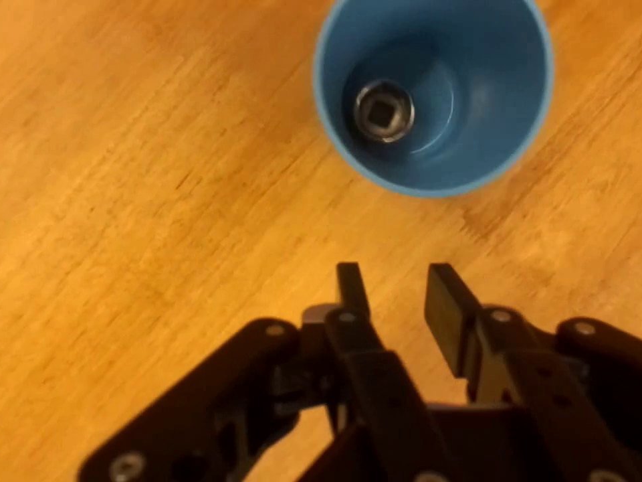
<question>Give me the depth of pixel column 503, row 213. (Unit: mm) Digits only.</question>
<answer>251</answer>
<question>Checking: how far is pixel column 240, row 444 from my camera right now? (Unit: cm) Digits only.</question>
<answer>10.1</answer>
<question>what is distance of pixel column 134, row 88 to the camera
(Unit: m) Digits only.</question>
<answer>0.242</answer>
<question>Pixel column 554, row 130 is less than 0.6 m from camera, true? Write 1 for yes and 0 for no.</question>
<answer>1</answer>
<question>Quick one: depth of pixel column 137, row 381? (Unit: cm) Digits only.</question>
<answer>25.4</answer>
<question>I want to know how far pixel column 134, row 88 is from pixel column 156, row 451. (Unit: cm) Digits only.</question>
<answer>20.5</answer>
